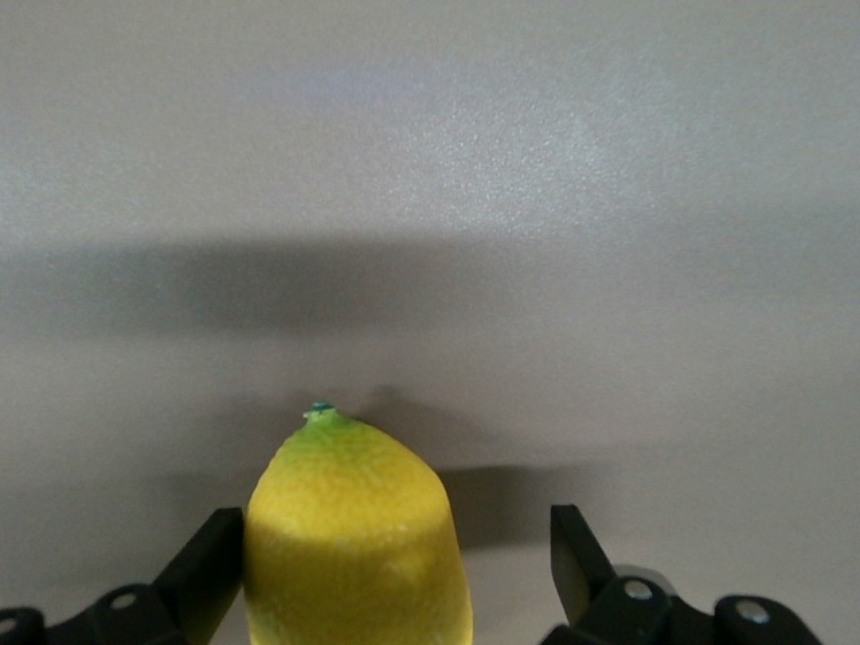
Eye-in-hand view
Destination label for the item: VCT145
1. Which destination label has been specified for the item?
The specified destination label is VCT145.
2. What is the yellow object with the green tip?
A lemon
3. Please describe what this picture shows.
A yellow lemon with a green tip is positioned between the black fingers of a gripper against a plain grey surface.
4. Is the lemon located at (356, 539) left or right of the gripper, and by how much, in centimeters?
Left: 0.8 cm
